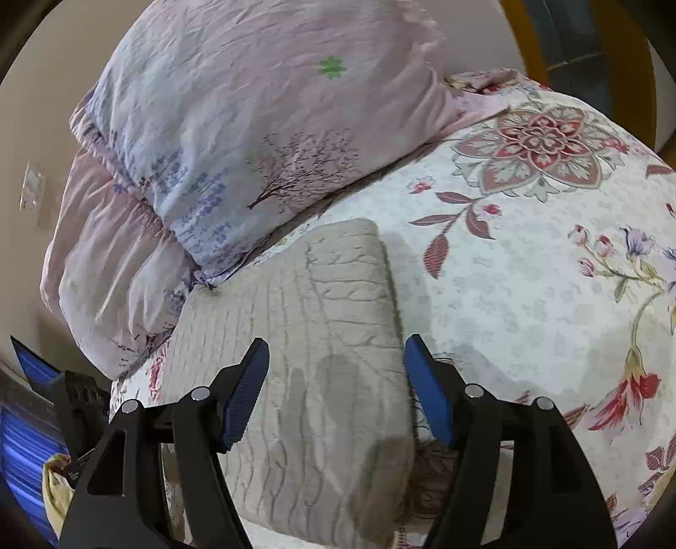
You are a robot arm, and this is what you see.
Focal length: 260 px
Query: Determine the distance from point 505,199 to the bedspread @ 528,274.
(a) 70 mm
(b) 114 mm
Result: a
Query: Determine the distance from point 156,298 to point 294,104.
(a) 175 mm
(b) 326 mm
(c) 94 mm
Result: b
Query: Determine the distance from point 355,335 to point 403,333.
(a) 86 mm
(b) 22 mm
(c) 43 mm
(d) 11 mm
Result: c
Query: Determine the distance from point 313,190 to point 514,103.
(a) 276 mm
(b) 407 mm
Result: a
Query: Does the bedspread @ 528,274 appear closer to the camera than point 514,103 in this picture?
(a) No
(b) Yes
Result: b
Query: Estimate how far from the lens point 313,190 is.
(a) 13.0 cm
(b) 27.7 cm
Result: b
